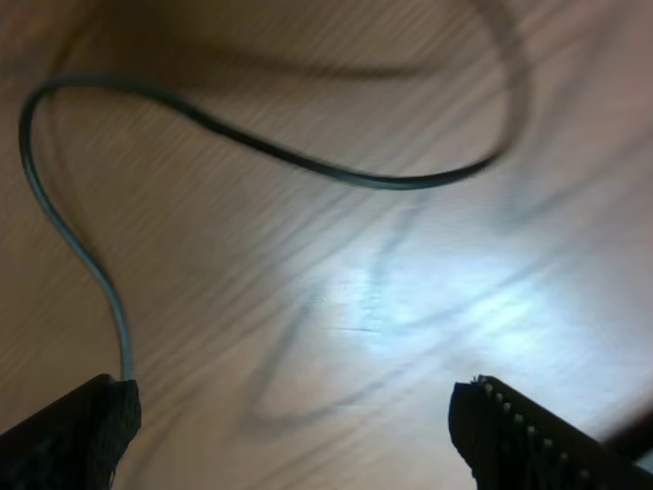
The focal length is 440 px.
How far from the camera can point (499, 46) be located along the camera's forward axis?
0.214 metres

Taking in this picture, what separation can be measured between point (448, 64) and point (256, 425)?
227 millimetres

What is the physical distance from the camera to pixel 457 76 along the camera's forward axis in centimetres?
21.6

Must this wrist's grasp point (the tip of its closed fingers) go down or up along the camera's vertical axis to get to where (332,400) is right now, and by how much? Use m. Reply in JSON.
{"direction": "down", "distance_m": 0.059}

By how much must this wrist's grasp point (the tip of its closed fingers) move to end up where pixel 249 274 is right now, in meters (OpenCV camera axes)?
(-0.035, -0.018, 0.144)

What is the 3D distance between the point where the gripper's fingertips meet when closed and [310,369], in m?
0.168

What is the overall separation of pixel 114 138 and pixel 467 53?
6.95 inches

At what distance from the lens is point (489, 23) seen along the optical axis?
0.691ft

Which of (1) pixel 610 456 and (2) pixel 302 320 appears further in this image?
(2) pixel 302 320

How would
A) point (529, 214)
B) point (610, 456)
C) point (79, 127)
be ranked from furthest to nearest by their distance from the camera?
1. point (529, 214)
2. point (79, 127)
3. point (610, 456)

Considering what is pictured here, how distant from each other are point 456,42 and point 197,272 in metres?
0.173

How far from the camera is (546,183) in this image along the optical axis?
0.234 metres

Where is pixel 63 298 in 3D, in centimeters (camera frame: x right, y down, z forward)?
(-14.7, 3.0, 23.7)

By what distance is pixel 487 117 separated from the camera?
0.731 feet

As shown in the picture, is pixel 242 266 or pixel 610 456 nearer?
pixel 610 456

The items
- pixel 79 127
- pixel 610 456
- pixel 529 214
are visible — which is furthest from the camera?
pixel 529 214

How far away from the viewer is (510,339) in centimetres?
26.0

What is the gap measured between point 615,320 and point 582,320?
0.019m

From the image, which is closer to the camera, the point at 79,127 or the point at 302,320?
the point at 79,127

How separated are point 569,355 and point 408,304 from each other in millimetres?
102

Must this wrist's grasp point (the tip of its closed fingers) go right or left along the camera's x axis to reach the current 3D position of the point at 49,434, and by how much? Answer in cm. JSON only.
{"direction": "left", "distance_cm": 3.6}

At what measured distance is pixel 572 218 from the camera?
0.241m

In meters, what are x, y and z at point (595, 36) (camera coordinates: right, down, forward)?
(0.126, -0.098, 0.215)

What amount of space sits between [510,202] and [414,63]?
0.087 meters

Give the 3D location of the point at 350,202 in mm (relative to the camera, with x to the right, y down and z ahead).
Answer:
(12, -22, 231)

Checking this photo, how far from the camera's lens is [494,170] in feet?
0.757

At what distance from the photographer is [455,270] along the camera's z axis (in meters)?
0.245
